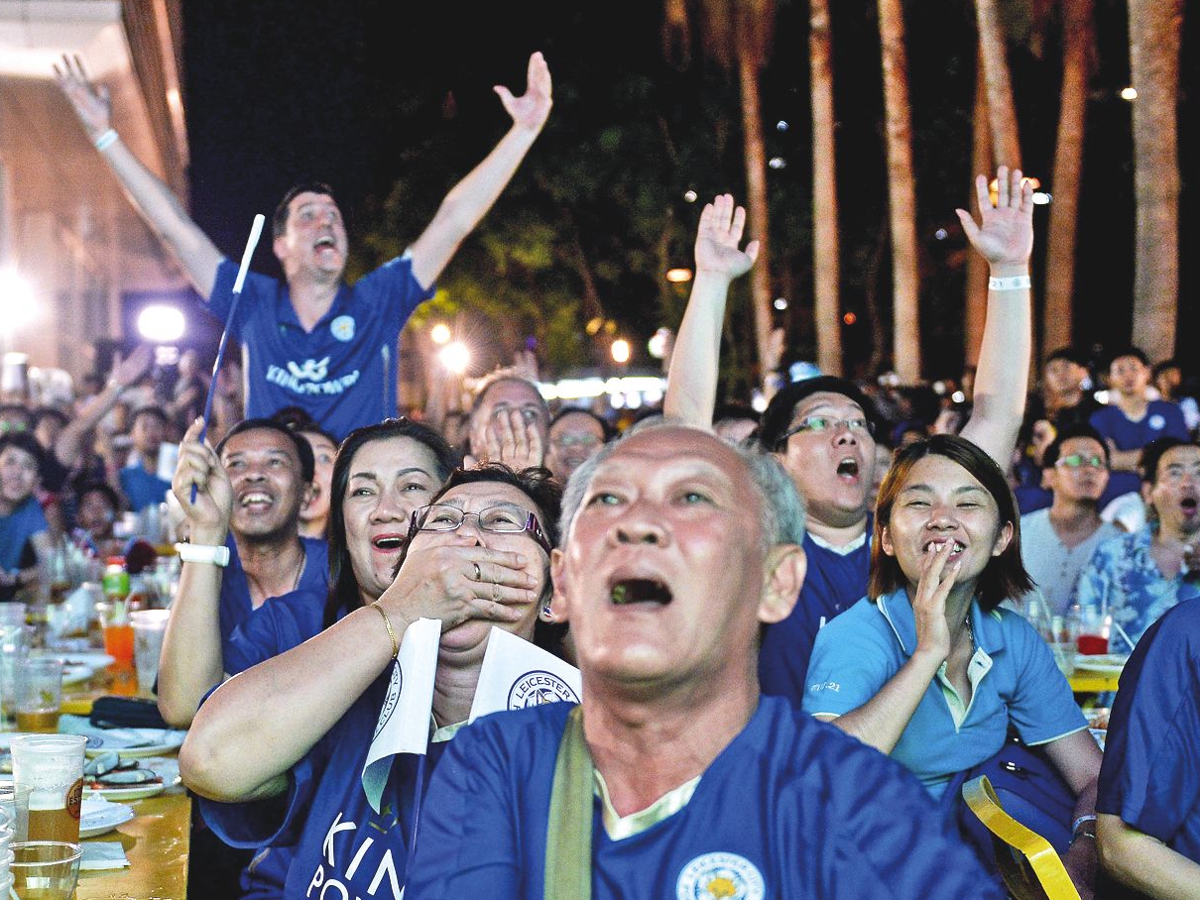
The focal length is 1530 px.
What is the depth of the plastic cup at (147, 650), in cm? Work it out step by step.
Edge pixels: (149, 608), (149, 693)
Physical span ≈ 28.9 cm
Span in the image = 693 − 608 = 85 px
Distance = focal length × physical span / span in the image = 1530 × 28.9 / 85 = 520.2 cm
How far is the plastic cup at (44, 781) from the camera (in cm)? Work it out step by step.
Edge pixels: (48, 734), (48, 840)
Physical span ≈ 19.8 cm
Span in the image = 840 − 734 = 106 px
Distance = focal length × physical span / span in the image = 1530 × 19.8 / 106 = 285.8 cm
